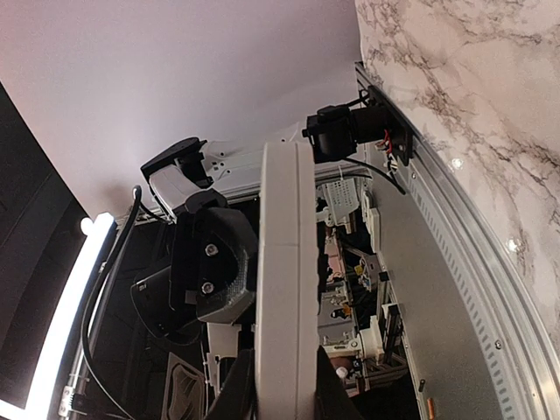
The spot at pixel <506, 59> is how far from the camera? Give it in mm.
154 millimetres
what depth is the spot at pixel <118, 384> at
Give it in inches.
90 inches
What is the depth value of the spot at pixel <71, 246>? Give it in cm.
231 centimetres
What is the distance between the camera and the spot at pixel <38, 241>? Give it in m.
1.90 metres
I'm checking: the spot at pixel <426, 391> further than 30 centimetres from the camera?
yes
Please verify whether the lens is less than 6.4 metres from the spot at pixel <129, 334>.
yes
